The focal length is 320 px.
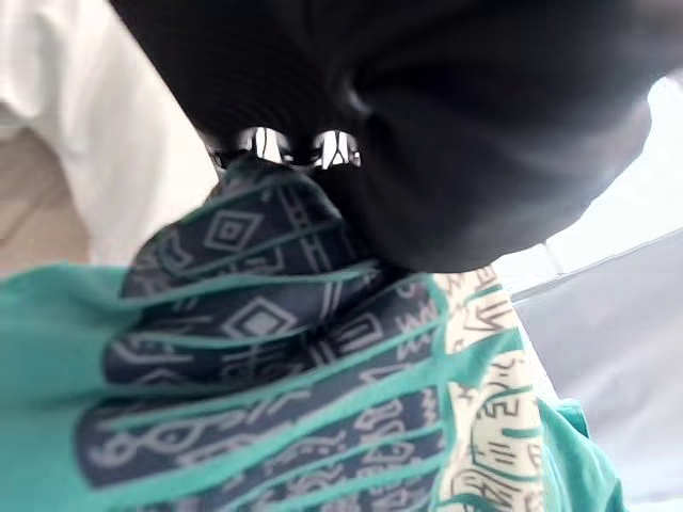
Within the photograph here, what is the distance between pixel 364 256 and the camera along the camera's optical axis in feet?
0.247

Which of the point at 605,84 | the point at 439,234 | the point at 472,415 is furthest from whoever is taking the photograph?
the point at 472,415

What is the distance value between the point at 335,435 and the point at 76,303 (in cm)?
5.8

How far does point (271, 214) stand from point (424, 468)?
0.075 metres

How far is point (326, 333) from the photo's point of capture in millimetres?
72

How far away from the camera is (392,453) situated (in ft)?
0.260

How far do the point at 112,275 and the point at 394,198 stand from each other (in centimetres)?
5.8

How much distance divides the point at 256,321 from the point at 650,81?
7.6 cm

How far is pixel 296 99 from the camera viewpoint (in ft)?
0.205

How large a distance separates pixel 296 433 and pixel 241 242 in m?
0.040

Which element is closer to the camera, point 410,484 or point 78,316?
point 78,316

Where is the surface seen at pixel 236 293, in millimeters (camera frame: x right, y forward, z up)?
(-23, 65, -6)

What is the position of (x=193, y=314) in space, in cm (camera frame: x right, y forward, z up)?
(-3.1, 6.3, -0.9)

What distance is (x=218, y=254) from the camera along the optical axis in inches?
2.56

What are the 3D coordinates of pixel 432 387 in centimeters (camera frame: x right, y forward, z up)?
(2.0, 7.9, -3.0)

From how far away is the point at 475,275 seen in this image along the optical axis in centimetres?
8.4

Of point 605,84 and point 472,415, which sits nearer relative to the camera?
point 605,84

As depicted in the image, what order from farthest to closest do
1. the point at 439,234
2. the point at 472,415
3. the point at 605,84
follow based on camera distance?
the point at 472,415, the point at 439,234, the point at 605,84

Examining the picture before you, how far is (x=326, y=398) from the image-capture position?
66 mm

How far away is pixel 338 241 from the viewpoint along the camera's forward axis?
0.237 feet

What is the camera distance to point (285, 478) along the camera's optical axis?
6.9 centimetres
